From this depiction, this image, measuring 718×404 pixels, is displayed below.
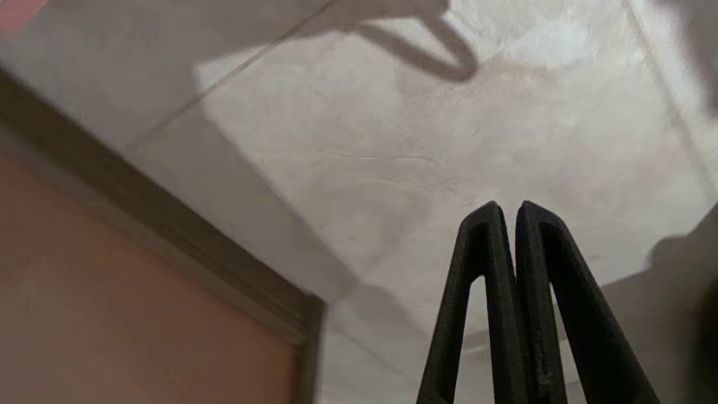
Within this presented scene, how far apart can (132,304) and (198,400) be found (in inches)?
2.68

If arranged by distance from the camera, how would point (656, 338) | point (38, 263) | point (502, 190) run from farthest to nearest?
1. point (656, 338)
2. point (502, 190)
3. point (38, 263)

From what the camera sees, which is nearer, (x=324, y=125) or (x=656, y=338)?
(x=324, y=125)

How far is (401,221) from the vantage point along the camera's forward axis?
45.1 cm

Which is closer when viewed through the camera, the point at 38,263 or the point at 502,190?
the point at 38,263

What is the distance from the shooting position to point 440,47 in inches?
14.38

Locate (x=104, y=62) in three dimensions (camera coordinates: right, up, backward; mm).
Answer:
(-136, 74, -374)

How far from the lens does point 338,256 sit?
18.67 inches

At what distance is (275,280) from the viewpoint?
481 mm

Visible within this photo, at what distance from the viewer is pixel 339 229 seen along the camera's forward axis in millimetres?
457

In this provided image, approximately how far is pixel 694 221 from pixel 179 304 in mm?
367

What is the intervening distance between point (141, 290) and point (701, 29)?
14.27 inches

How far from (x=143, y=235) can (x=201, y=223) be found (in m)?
0.046

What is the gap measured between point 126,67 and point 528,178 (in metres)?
0.251

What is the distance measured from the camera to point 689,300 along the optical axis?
50.6 cm

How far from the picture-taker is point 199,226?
45.2cm

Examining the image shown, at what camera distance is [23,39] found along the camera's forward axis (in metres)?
0.366

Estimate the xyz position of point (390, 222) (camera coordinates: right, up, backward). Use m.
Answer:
(0.022, -0.015, -0.453)

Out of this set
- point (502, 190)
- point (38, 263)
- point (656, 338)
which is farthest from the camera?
point (656, 338)

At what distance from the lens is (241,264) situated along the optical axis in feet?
1.526

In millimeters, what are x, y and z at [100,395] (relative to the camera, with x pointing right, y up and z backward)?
(-131, -100, -339)

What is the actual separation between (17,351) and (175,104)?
156 millimetres

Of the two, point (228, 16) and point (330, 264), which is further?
point (330, 264)
